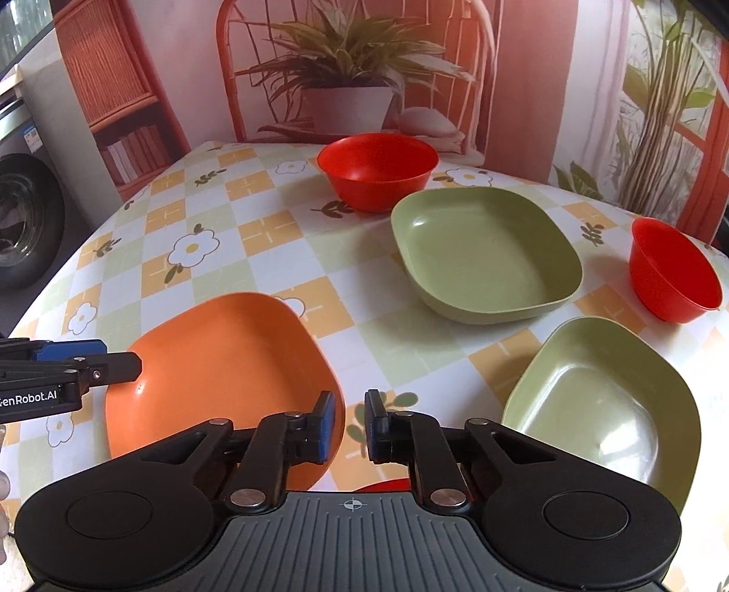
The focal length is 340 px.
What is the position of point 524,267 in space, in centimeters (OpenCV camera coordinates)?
(14.8, -4.3, 25.9)

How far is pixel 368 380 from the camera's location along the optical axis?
0.218m

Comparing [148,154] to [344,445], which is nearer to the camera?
[344,445]

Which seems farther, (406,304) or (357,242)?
(357,242)

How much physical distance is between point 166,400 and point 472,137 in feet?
1.755

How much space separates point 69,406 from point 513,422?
0.246 meters

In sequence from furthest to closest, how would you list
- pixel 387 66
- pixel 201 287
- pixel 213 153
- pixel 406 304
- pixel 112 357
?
pixel 213 153
pixel 387 66
pixel 201 287
pixel 406 304
pixel 112 357

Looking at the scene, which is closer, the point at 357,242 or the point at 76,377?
the point at 76,377

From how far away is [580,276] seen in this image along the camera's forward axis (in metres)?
0.213

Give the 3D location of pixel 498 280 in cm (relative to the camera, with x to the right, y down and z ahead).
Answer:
(11.9, -3.0, 25.3)

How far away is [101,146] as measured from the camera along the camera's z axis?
1.687 feet

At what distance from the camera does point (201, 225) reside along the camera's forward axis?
0.347m

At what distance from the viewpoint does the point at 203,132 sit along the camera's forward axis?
53.9cm

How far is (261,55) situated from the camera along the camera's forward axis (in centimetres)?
39.9

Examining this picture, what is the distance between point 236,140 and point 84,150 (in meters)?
0.891

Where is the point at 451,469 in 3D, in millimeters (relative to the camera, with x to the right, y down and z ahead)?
(22, 32, 66)

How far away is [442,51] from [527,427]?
476 millimetres

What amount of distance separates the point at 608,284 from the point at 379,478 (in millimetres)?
264

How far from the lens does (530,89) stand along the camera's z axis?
361mm

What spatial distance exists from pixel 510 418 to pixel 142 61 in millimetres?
723

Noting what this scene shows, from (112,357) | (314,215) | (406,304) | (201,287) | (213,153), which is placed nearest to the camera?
(112,357)

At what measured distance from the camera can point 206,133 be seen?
540 millimetres

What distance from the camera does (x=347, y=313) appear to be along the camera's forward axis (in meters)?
0.253
